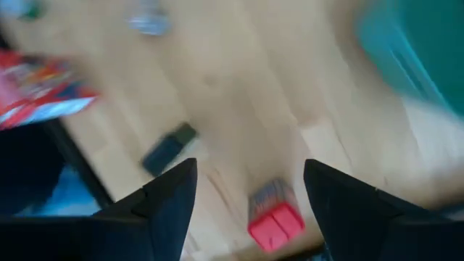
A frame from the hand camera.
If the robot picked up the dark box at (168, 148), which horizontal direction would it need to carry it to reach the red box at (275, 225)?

right

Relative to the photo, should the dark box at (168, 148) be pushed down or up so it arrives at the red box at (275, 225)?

down

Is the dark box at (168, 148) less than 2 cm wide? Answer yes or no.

no

